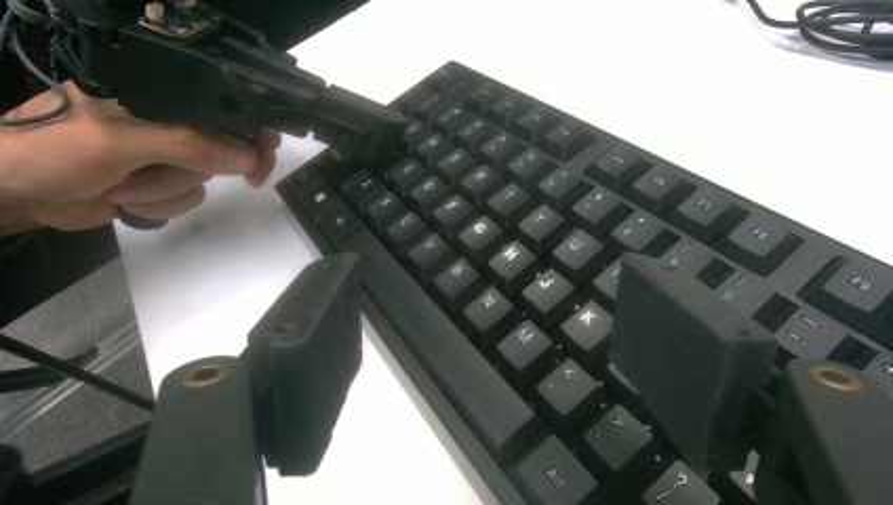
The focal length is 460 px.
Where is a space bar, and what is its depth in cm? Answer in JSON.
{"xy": [493, 411], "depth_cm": 13.7}
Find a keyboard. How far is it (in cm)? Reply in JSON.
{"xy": [491, 226], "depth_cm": 18.0}
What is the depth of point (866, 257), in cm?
13.2
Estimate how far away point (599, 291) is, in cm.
15.0
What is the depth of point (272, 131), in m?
0.231
